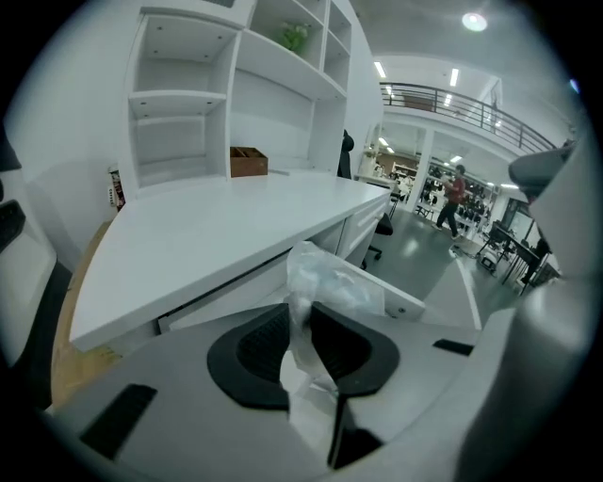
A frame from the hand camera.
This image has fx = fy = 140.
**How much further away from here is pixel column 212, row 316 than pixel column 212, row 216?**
0.029 metres.

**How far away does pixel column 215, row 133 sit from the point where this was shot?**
0.352 metres.

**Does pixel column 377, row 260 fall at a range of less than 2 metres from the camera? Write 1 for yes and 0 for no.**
1

